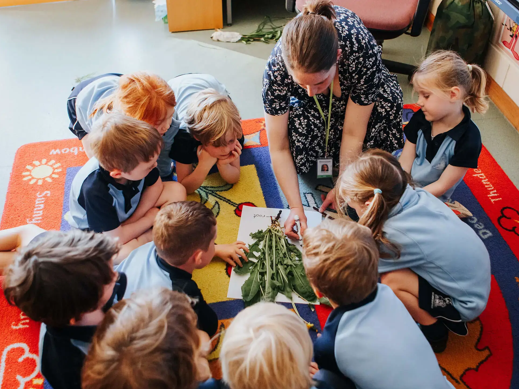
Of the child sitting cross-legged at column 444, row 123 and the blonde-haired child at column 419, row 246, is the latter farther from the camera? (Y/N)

N.

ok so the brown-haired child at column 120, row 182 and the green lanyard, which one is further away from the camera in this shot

Farther: the green lanyard

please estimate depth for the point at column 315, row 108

That's 2.51 m.

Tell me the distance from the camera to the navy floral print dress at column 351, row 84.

Roughly 2.37 m.

